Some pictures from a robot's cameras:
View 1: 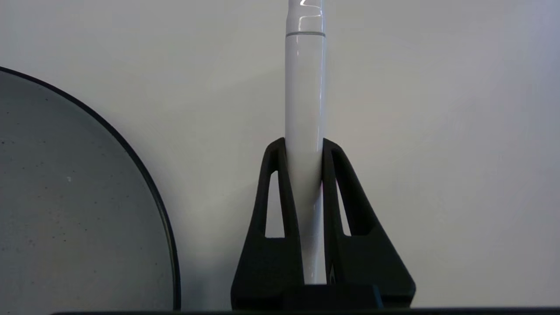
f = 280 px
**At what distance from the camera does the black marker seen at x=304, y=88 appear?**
The distance from the camera to the black marker seen at x=304, y=88 comes out to 0.11 m.

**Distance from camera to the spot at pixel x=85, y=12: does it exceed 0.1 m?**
yes

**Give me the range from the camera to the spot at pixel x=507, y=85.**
The range from the camera to the spot at pixel x=507, y=85 is 0.21 m.

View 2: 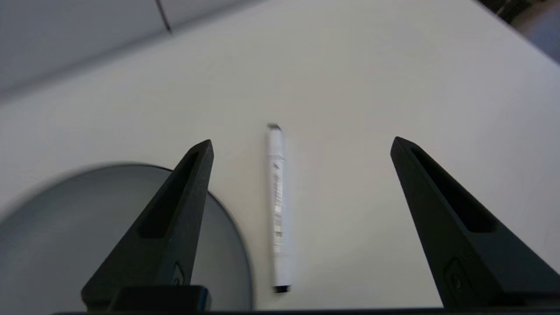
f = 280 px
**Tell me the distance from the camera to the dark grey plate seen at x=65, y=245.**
The distance from the camera to the dark grey plate seen at x=65, y=245 is 0.23 m.

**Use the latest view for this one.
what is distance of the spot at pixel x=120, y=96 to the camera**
The camera sees the spot at pixel x=120, y=96 at a depth of 0.31 m.

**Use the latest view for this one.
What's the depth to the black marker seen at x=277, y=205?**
The black marker seen at x=277, y=205 is at a depth of 0.26 m.

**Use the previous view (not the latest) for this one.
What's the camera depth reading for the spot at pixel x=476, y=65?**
The photo places the spot at pixel x=476, y=65 at a depth of 0.21 m.

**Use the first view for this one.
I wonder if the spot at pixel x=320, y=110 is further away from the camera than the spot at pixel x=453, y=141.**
no

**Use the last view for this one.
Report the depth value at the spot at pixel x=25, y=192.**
Seen from the camera, the spot at pixel x=25, y=192 lies at a depth of 0.26 m.

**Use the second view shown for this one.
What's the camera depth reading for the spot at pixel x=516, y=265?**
The distance between the lens and the spot at pixel x=516, y=265 is 0.07 m.

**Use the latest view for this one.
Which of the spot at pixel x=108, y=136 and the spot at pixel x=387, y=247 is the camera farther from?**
Of the spot at pixel x=108, y=136 and the spot at pixel x=387, y=247, the more remote from the camera is the spot at pixel x=108, y=136.

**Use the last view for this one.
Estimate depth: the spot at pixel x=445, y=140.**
The estimated depth of the spot at pixel x=445, y=140 from the camera is 0.30 m.

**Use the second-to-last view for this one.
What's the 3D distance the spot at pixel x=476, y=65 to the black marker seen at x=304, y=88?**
In the real scene, the spot at pixel x=476, y=65 and the black marker seen at x=304, y=88 are separated by 0.18 m, point to point.

